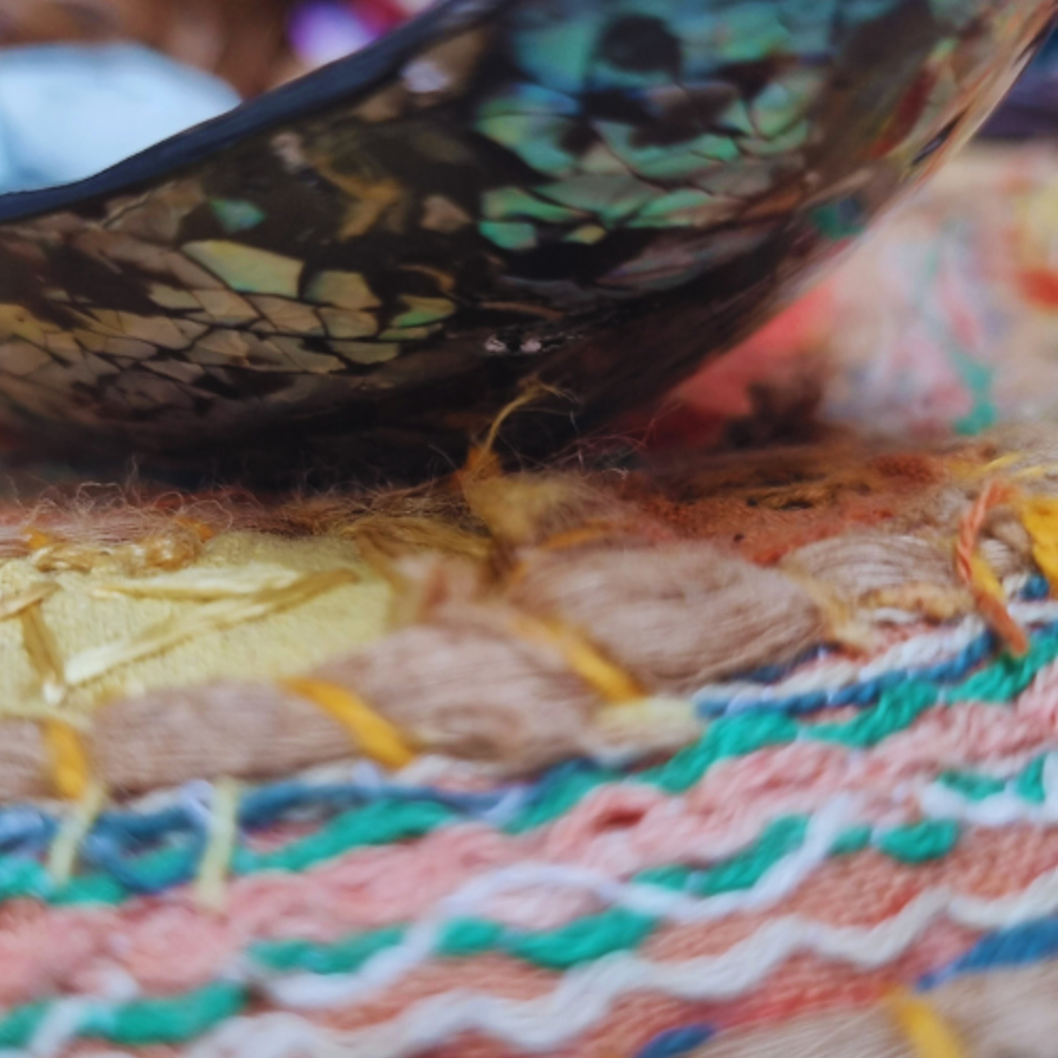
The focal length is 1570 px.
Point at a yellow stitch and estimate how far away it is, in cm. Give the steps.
Pixel: (199, 624)
Edge pixels: (64, 673), (352, 571)
Span in pixels = sqrt((352 - 64)^2 + (673 - 571)^2) = 306 px
True span: about 2.1 cm
Distance = focal length * true span / span in pixels = 1570 * 2.1 / 306 = 10.8 cm
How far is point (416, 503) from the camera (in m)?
0.124
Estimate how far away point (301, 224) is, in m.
0.101
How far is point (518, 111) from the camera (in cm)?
9.4
